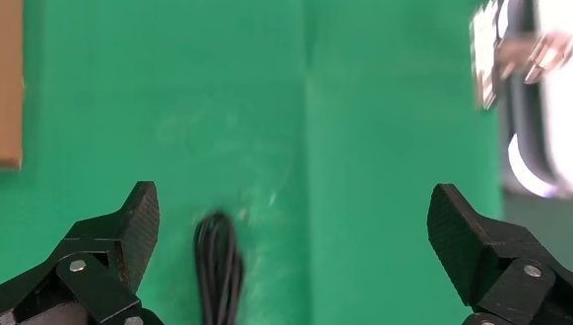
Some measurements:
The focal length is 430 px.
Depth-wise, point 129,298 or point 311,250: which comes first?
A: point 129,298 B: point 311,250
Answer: A
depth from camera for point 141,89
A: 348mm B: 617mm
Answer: A
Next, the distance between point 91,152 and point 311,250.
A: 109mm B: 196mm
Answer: B
